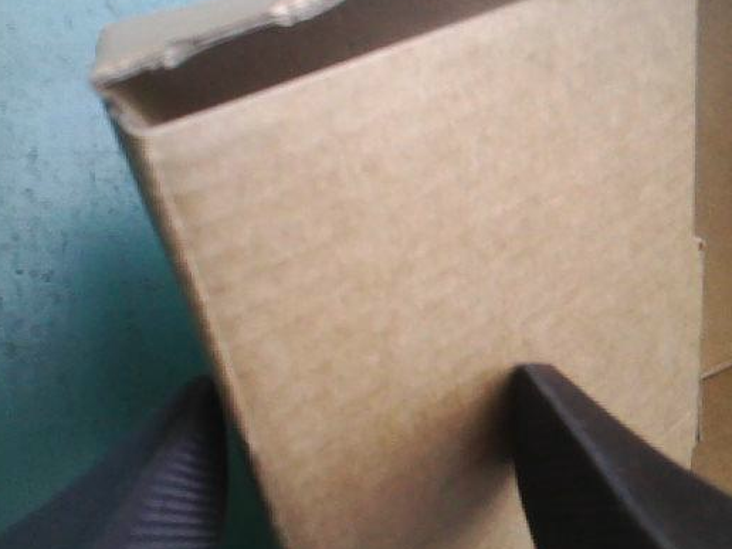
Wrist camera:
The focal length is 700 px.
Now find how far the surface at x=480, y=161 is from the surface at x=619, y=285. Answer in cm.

4.3 cm

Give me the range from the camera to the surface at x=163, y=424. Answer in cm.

9.8 cm

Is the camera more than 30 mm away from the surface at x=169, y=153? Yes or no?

Yes

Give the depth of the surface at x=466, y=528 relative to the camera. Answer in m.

0.126 m

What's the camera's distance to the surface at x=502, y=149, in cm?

10.3 cm

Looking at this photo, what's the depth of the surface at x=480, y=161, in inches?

4.0 in

